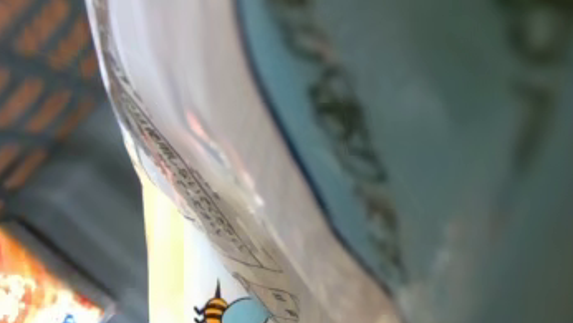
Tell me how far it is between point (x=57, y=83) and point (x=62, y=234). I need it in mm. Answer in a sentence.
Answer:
Measured point to point, point (x=57, y=83) and point (x=62, y=234) are 98mm apart.
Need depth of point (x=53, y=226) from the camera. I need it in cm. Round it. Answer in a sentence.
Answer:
In this image, the depth of point (x=53, y=226) is roughly 32cm.
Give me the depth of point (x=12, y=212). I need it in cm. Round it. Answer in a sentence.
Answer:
Point (x=12, y=212) is at a depth of 31cm.
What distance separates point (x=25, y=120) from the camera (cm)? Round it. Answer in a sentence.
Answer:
Point (x=25, y=120) sits 27cm from the camera.
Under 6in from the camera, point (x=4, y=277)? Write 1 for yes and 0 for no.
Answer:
0
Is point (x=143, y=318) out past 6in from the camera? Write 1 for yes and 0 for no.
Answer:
1
